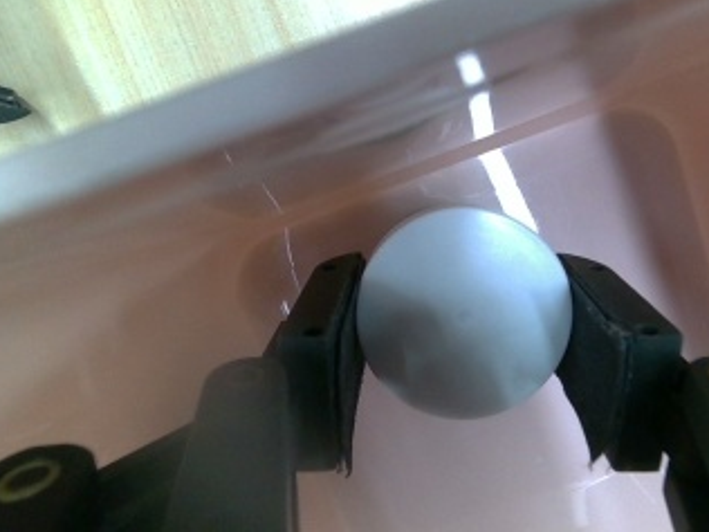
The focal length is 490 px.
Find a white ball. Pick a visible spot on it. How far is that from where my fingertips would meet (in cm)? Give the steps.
Where the fingertips would meet: at (452, 290), depth ≈ 11.2 cm
White ball: at (465, 310), depth ≈ 8.4 cm
Forward = object depth - fingertip depth = 8.4 - 11.2 = -2.8 cm
Right of the fingertips ≈ 0.0 cm
Down from the fingertips ≈ 0.2 cm
Total distance = √(forward² + right² + down²) = √((-2.8)² + 0.0² + 0.2²) = 2.8 cm
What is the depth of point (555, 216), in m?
0.155
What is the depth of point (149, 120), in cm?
14.7
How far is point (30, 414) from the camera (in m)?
0.161
